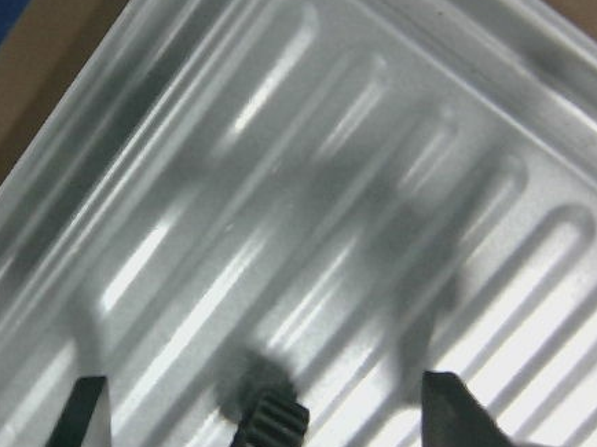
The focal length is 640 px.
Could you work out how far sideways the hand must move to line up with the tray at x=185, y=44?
19 mm to the left
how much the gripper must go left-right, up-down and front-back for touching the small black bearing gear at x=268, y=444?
0 mm to the right, then 3 mm down, then 16 mm back
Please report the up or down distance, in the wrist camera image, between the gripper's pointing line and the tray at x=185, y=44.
87 mm up
